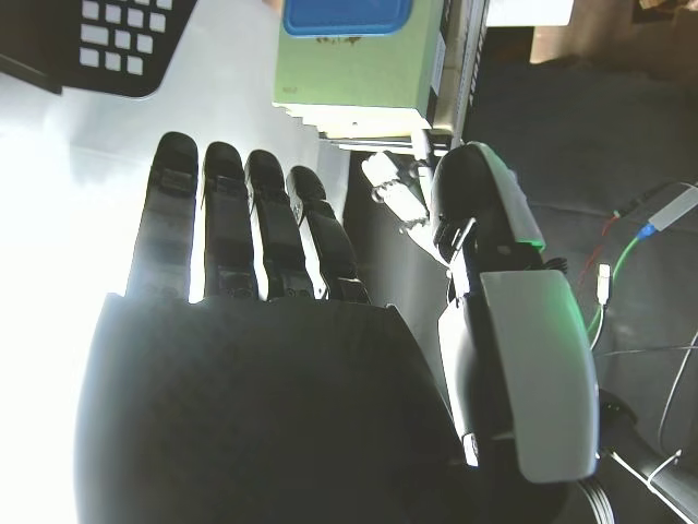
From where the picture was taken, point (408, 90) is about 265 mm away.
